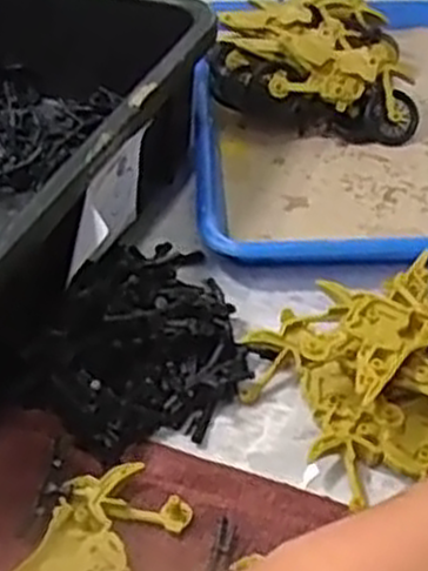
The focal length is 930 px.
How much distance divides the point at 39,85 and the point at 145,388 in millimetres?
311

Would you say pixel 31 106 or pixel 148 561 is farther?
pixel 31 106

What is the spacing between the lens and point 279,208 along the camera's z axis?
0.61 meters

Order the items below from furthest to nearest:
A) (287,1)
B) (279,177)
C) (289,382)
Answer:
(287,1) → (279,177) → (289,382)

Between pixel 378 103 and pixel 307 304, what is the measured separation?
195 millimetres

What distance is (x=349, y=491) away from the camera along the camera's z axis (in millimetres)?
434

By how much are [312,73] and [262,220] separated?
0.12 meters

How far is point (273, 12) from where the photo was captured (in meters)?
0.71

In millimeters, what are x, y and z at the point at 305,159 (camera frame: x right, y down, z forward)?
(64, -88, 651)

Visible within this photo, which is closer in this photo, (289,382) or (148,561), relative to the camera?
(148,561)

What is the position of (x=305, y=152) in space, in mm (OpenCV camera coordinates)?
(64, -94, 658)

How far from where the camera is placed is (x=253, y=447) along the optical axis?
45.8 cm

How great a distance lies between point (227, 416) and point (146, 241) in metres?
0.15

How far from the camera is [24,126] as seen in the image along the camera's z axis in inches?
26.01

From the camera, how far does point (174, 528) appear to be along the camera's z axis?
404 mm

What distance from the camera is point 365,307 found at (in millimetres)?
477

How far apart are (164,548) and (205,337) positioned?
0.388 feet

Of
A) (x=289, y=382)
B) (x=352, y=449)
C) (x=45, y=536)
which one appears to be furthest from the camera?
(x=289, y=382)

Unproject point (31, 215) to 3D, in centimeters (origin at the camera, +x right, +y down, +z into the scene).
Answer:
(-8.5, -3.2, 43.1)

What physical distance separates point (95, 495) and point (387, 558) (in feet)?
0.53

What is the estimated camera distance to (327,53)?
2.112 ft

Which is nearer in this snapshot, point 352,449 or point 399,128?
point 352,449

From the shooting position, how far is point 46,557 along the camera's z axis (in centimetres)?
38.8
